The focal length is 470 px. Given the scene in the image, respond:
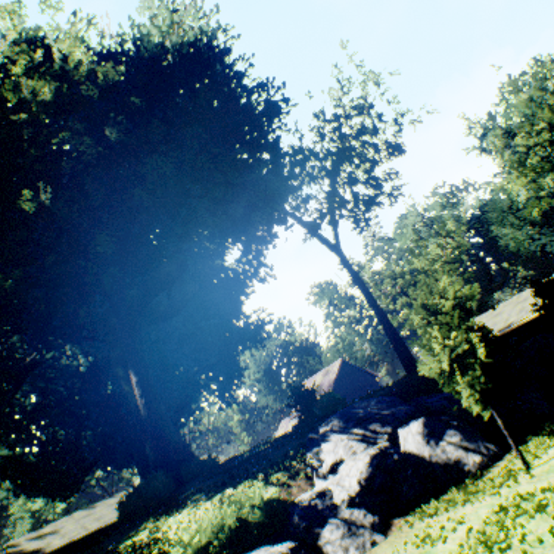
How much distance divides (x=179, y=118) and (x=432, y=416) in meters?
19.4

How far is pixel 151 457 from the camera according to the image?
27.6 metres

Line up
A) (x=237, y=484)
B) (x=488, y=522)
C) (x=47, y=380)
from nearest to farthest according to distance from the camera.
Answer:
(x=488, y=522)
(x=237, y=484)
(x=47, y=380)

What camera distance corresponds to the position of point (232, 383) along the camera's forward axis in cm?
4801

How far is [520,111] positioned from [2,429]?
7997cm

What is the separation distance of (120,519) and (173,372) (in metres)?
23.4

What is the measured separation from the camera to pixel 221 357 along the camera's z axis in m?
49.2

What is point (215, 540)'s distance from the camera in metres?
11.9

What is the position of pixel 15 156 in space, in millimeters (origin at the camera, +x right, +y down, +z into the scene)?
(-14776, -6882, 25998)

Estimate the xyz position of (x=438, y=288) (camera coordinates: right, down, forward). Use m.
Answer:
(4.51, 0.23, 13.34)

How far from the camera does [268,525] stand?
12769 millimetres

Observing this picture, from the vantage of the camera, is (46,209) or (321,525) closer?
(321,525)

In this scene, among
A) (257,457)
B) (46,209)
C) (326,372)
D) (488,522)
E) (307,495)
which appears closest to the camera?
(488,522)

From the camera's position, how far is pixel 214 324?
41.4m

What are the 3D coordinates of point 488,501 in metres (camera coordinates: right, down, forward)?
(4.63, 4.83, 10.97)

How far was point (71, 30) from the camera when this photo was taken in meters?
18.2

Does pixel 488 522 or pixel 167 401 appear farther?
pixel 167 401

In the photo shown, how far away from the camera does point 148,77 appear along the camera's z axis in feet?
80.5

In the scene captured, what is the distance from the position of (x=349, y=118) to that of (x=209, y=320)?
63.9ft

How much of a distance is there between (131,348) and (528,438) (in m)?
18.1

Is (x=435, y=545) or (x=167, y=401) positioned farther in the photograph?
(x=167, y=401)

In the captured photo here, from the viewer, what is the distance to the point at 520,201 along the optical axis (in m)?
74.8

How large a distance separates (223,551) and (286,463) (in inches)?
180
